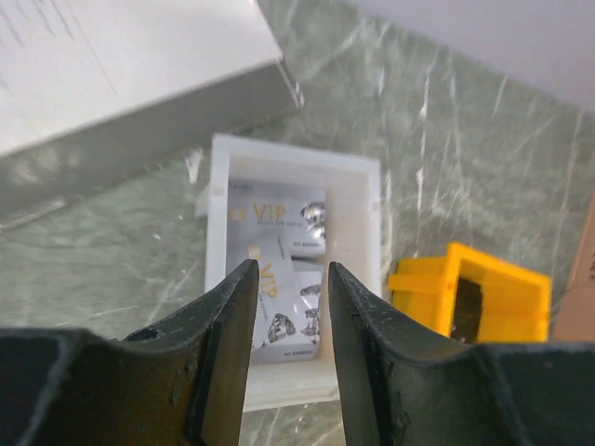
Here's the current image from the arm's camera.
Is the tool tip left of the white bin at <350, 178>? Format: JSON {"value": true}
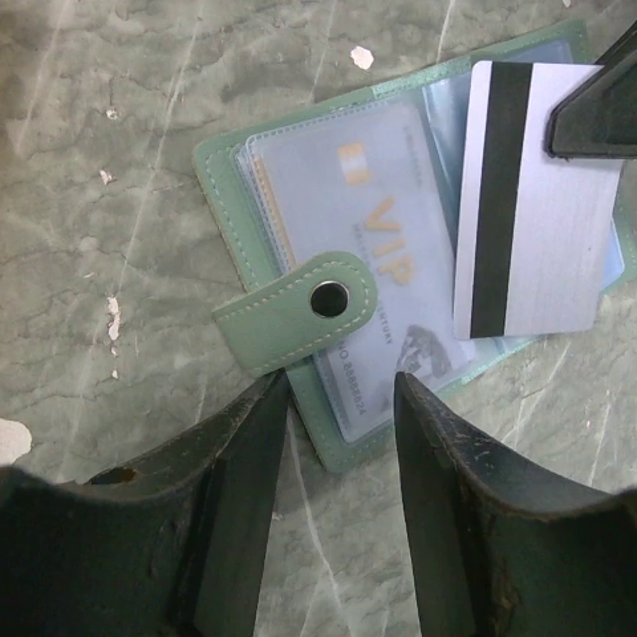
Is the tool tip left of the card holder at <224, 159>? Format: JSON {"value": false}
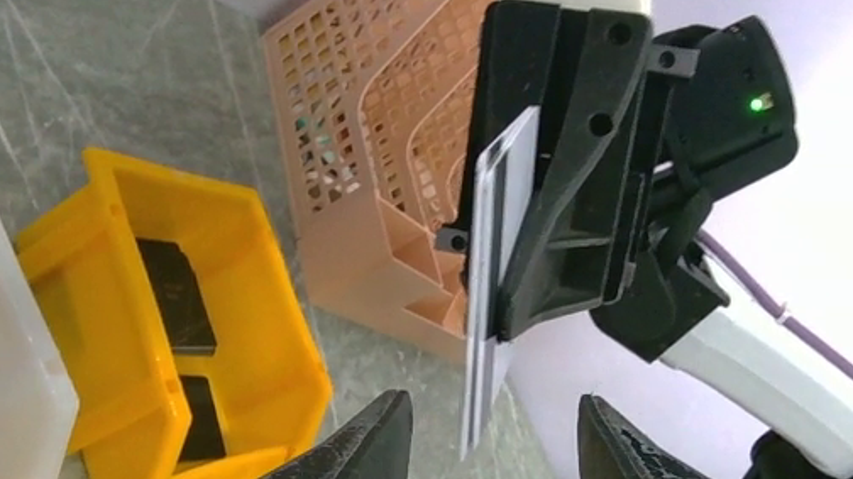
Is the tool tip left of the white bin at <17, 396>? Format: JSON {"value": false}
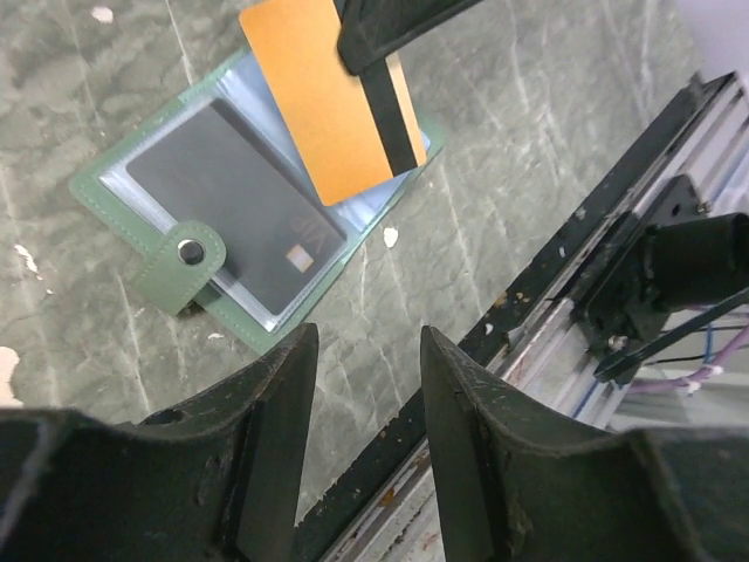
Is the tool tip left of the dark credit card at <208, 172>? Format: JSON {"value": false}
